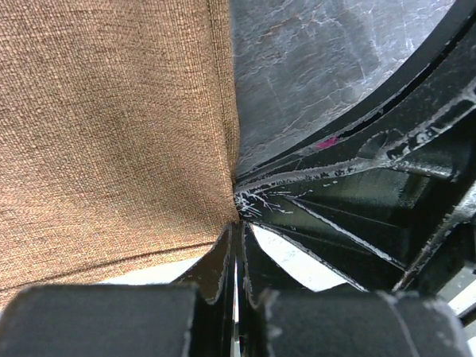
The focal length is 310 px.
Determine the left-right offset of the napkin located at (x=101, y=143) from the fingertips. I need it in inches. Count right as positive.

-1.9

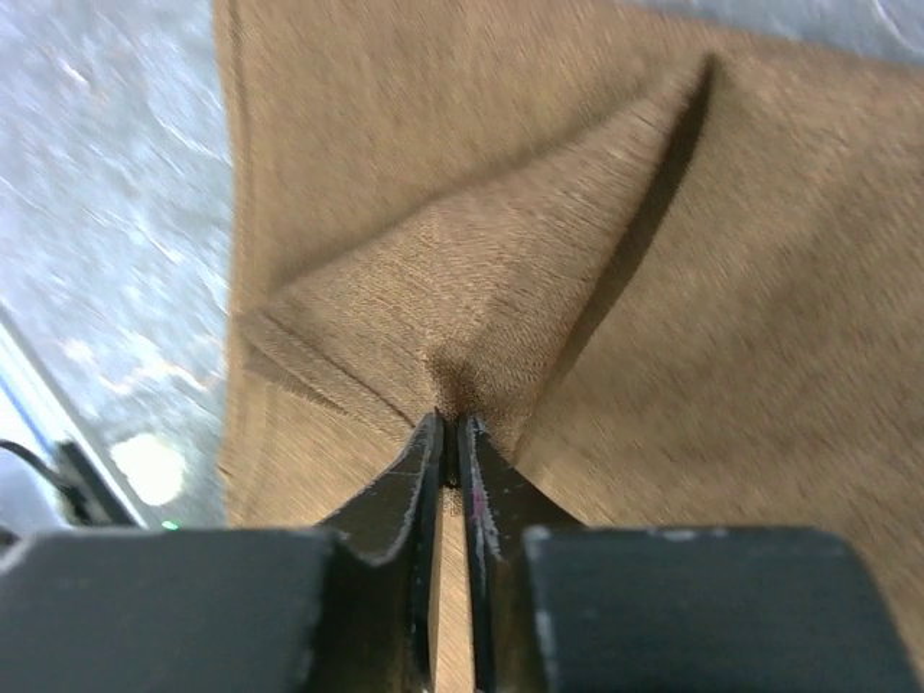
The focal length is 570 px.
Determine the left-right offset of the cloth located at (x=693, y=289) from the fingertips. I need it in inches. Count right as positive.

2.0

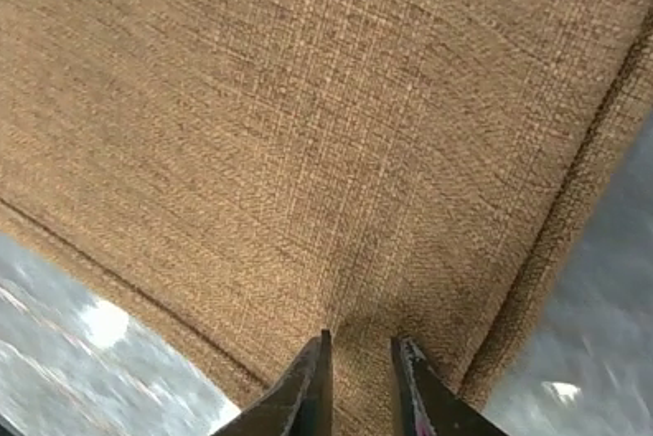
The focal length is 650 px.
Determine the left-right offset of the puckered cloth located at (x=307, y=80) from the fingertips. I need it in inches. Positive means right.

-0.4

